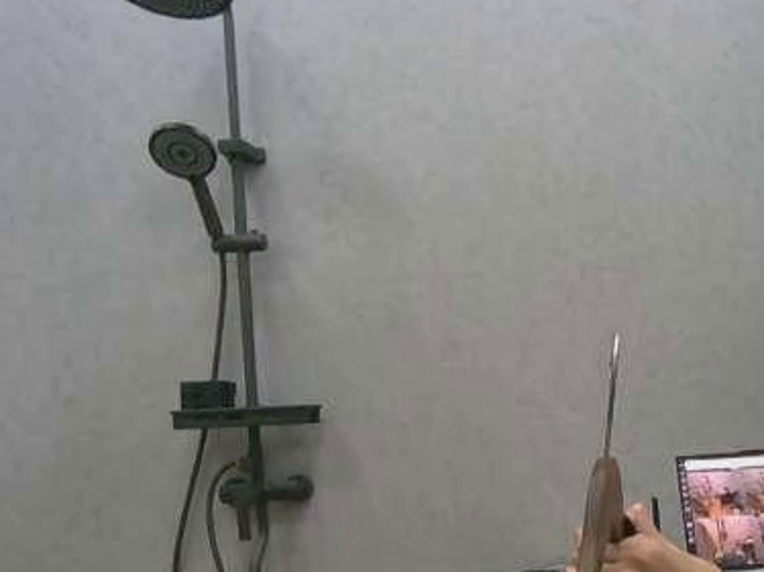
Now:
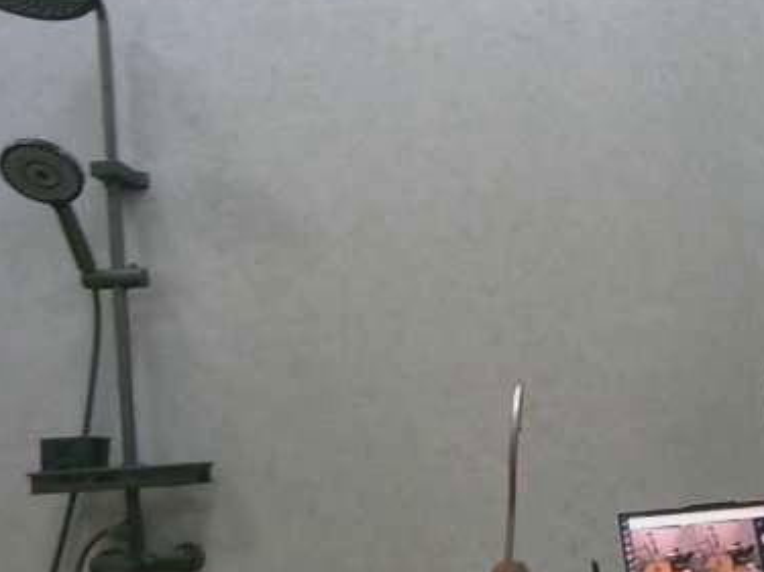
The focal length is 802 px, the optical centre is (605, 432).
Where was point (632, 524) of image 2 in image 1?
[688, 466]
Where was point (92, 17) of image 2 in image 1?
[222, 13]
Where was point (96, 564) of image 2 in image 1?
[225, 491]
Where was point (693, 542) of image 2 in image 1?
[743, 483]
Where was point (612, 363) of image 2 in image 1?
[673, 321]
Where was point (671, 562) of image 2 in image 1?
[722, 500]
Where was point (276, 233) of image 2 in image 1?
[375, 202]
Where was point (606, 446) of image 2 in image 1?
[666, 397]
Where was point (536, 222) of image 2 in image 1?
[607, 192]
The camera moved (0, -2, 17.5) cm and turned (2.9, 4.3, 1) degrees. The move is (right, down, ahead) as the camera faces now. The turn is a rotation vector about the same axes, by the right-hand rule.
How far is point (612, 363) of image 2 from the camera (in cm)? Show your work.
Same point in image 1: (673, 321)
Lens distortion: small
Corrected for the turn = (673, 321) rotated by (-2.9, -4.3, -1) degrees = (611, 362)
Shift in x = 611 − 612 = -1 px, too small to triangulate
Depth ≈ 160.8 cm
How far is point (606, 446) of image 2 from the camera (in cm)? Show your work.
Same point in image 1: (666, 397)
Lens distortion: small
Corrected for the turn = (666, 397) rotated by (-2.9, -4.3, -1) degrees = (605, 437)
Shift in y = 437 − 446 = -9 px, too small to triangulate
Depth ≈ 160.8 cm
